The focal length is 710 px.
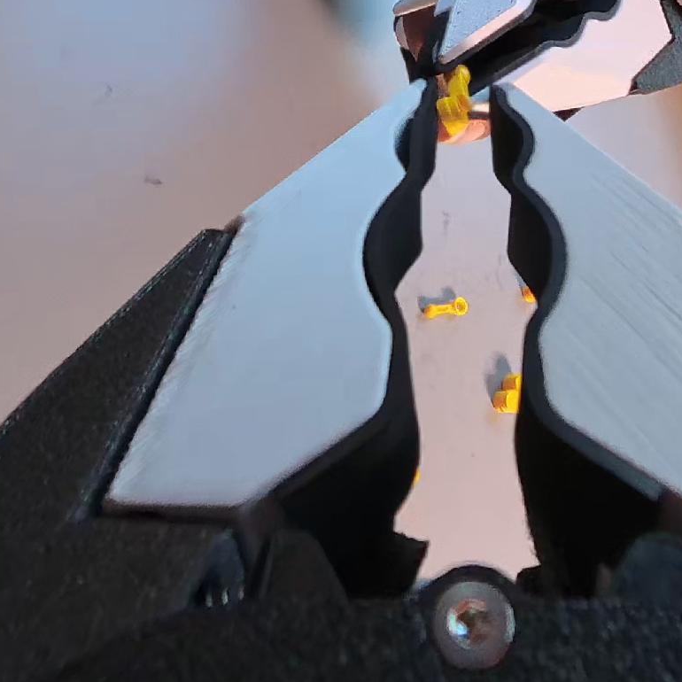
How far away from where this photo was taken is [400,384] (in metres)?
0.080

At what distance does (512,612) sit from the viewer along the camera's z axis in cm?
5.7

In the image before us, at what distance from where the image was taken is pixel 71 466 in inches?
3.04

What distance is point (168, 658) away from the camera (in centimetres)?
6.0

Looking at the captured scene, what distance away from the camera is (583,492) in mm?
73
